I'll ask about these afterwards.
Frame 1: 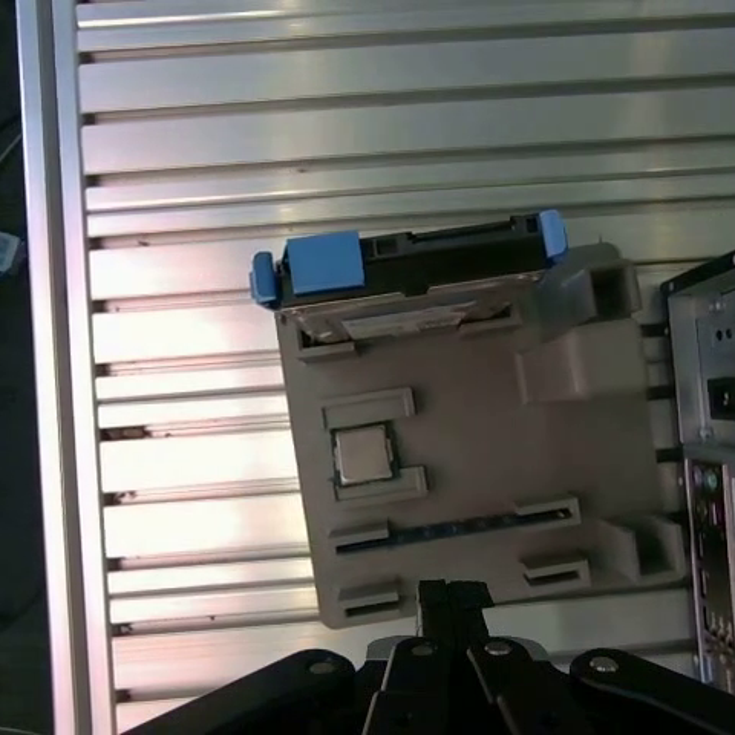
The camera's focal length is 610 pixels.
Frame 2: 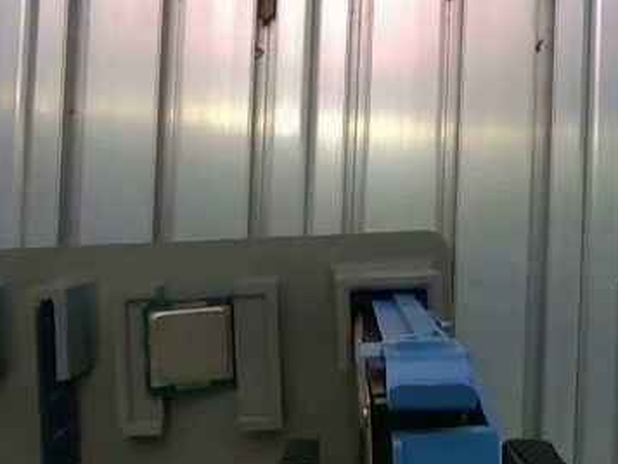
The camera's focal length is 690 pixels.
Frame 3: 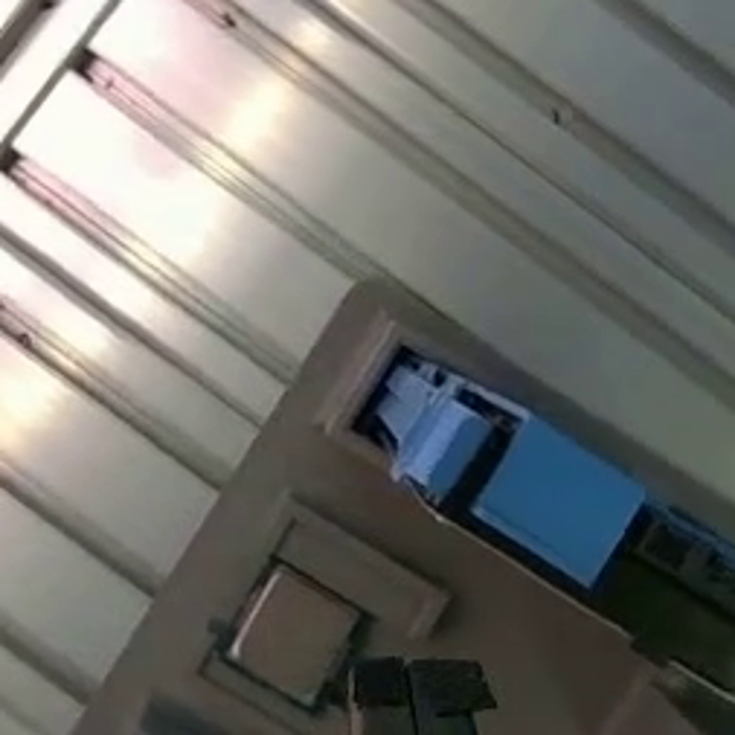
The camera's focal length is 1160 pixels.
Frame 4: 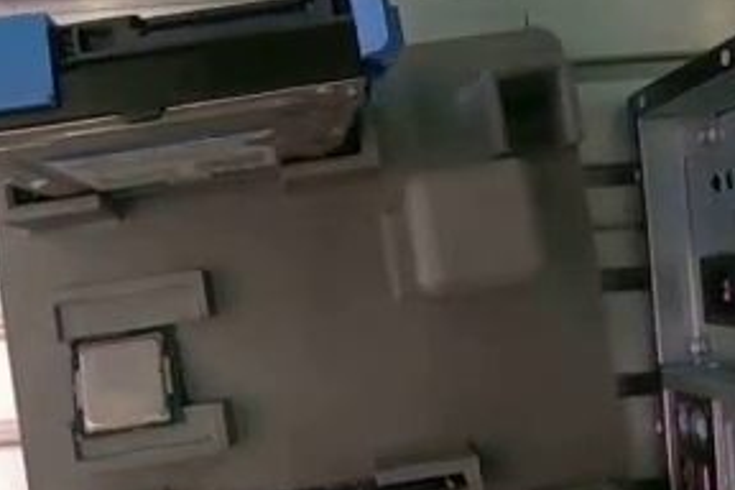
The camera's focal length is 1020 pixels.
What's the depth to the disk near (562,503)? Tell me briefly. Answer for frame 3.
Its depth is about 20.9 cm.
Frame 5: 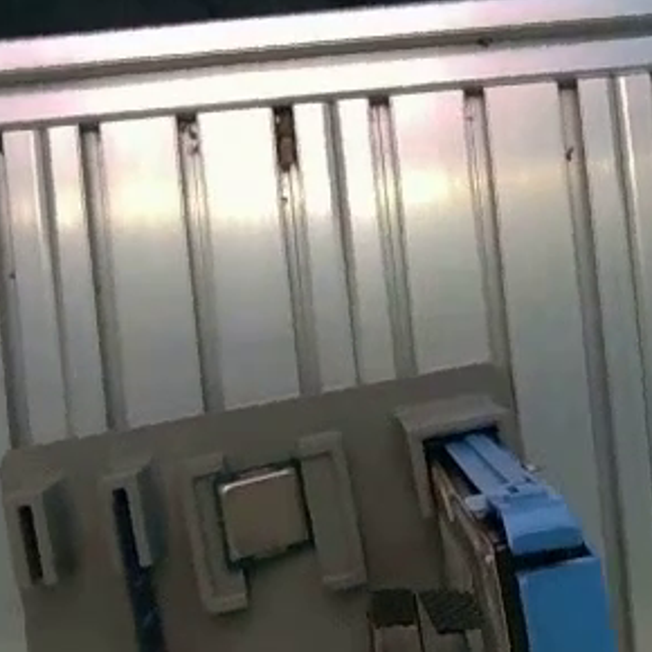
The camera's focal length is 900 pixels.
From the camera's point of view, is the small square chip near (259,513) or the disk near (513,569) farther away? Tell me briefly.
The small square chip is more distant.
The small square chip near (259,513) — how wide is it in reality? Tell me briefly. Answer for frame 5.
About 3.1 cm across.
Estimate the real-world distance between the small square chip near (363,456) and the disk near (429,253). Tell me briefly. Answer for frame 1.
16.6 cm
